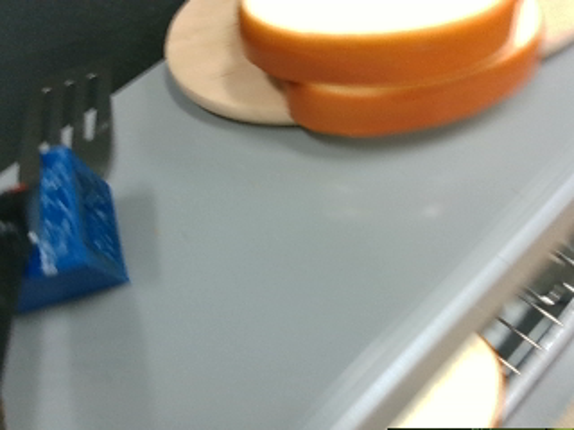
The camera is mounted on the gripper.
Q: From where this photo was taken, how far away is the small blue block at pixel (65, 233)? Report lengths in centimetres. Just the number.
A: 16.6
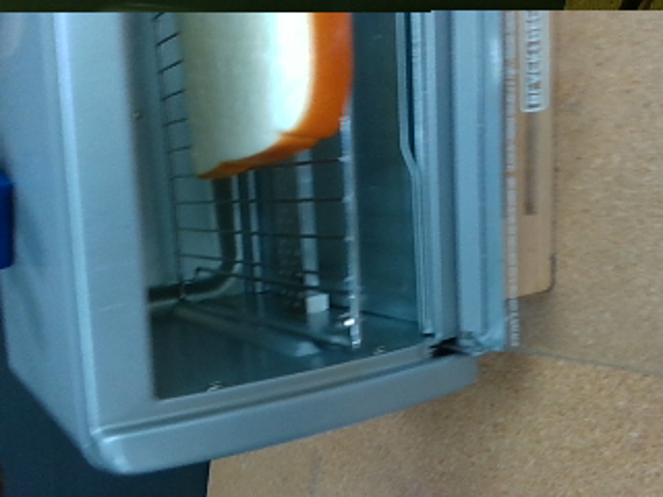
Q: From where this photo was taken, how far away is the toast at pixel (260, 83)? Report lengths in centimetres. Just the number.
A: 29.4
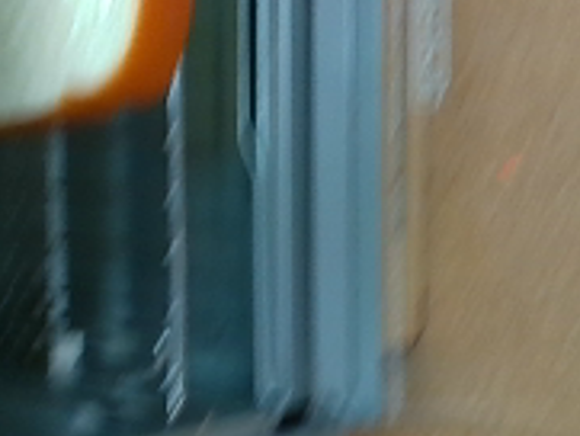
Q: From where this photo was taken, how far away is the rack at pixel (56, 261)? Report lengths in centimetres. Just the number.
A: 40.0
